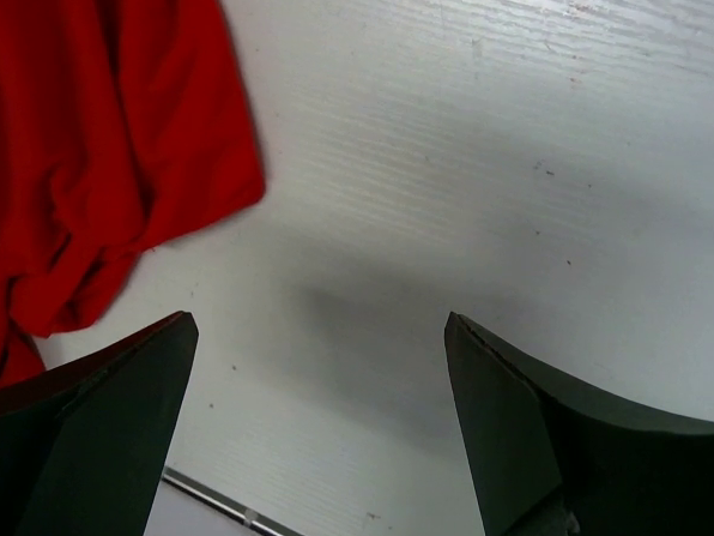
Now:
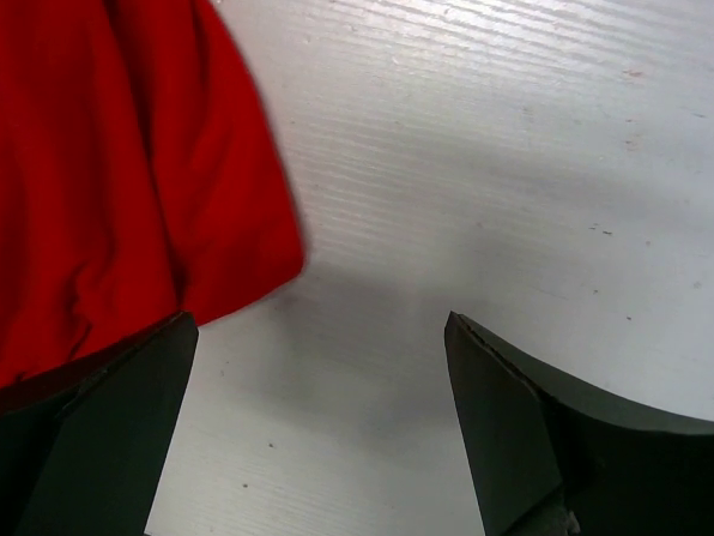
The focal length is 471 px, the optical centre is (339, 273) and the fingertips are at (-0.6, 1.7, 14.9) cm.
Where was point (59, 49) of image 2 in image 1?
out of view
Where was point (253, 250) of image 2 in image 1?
[215, 172]
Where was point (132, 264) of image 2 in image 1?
[101, 175]
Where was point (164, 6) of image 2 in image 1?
out of view
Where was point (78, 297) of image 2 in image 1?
[55, 205]
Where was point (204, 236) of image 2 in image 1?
[168, 154]
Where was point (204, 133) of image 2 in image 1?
[169, 53]
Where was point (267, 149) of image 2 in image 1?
[231, 73]
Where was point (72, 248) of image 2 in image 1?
[44, 154]
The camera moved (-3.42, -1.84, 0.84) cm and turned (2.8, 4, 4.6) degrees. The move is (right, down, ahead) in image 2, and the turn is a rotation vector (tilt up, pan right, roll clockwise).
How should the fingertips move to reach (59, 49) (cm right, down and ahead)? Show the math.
Match in image 1: out of view, so can't triangulate
Depth: about 13.2 cm
Right of the camera: about -8.0 cm
Down from the camera: about -6.4 cm
Offset = (right, down, depth) - fingertips = (-8.0, -6.4, 13.2) - (-0.6, 1.7, 14.9) = (-7.4, -8.1, -1.7) cm
Between the fingers? no
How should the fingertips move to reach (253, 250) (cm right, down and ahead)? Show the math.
Match in image 1: (215, 172)
Lens distortion: small
Without the rotation = (215, 172) rotated by (-2.8, -4, -4.6) degrees = (173, 206)
Shift in x = 173 - 253 = -80 px
Pixels from centre = 173 - 339 = -166 px
Depth = (focal length * move right - pixels from centre * move ahead) / shift = (471 * (-3.42) - (-166) * 0.84) / (-80) = (-1610.82 - (-139.44)) / (-80) = -1471.38 / (-80) = 18.4 cm
Right of the camera = (x - centre x) * depth / focal length = (253 - 339) * 18.4 / 471 = -3.4 cm
Down from the camera = (y - centre y) * depth / focal length = (250 - 273) * 18.4 / 471 = -0.9 cm
Offset = (right, down, depth) - fingertips = (-3.4, -0.9, 18.4) - (-0.6, 1.7, 14.9) = (-2.8, -2.6, 3.5) cm
Between the fingers? no
